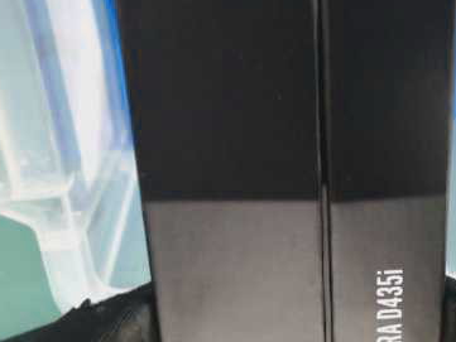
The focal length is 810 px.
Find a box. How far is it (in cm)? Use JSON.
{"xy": [388, 19], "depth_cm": 12.9}
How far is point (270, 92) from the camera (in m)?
0.134
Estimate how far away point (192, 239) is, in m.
0.144
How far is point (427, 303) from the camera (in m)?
0.150
